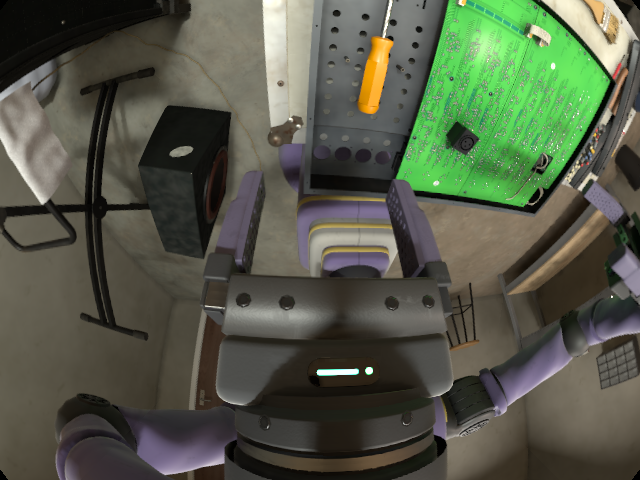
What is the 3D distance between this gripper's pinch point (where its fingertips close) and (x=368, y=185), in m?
0.224

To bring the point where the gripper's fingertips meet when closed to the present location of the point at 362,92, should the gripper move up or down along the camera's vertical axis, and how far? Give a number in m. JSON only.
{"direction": "up", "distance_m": 0.127}

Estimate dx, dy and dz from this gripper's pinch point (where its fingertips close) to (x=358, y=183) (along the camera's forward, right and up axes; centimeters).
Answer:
(20.9, 5.2, 5.2)

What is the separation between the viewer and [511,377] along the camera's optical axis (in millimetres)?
242

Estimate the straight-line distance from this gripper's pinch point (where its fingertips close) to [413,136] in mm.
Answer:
193

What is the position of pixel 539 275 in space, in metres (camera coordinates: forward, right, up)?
(1.471, 1.976, -0.320)

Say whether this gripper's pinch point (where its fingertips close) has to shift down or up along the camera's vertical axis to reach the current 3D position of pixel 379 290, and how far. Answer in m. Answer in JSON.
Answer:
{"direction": "down", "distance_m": 0.046}

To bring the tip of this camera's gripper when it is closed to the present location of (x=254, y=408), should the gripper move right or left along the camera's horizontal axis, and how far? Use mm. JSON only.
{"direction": "left", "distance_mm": 21}

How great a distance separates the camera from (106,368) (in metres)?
1.072

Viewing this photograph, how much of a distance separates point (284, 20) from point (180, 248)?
84.4 centimetres

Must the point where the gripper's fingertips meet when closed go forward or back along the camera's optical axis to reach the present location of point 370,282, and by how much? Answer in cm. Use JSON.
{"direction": "back", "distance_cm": 5.5}

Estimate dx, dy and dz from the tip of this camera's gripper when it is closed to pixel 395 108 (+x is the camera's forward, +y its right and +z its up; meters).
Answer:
(0.118, 0.086, 0.128)

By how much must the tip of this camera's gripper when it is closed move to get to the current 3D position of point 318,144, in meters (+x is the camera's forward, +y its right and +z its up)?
(0.173, -0.006, 0.097)

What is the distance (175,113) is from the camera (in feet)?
2.181

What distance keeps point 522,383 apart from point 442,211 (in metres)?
1.123

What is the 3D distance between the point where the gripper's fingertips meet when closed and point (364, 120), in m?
0.184

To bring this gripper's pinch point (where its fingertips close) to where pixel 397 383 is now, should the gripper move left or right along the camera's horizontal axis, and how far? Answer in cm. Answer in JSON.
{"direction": "right", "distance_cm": 1.6}

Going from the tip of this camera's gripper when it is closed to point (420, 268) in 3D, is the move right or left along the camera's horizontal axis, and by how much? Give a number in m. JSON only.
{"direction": "right", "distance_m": 0.037}

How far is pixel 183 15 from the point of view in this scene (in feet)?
1.393

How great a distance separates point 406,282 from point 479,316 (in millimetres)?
2970
